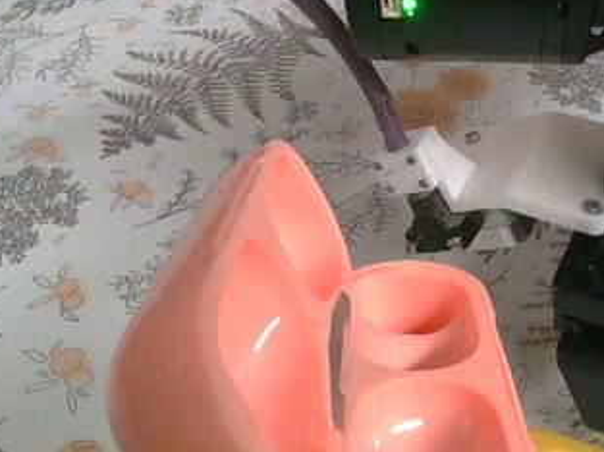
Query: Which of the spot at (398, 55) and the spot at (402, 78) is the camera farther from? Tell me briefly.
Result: The spot at (402, 78), it's more distant.
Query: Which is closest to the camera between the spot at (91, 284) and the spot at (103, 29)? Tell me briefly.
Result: The spot at (91, 284).
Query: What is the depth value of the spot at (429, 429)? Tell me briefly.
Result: About 7.9 centimetres.
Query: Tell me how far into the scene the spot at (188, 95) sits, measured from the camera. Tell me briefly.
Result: Depth: 42.3 centimetres.
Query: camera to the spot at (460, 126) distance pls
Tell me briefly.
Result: The depth is 40.4 centimetres.
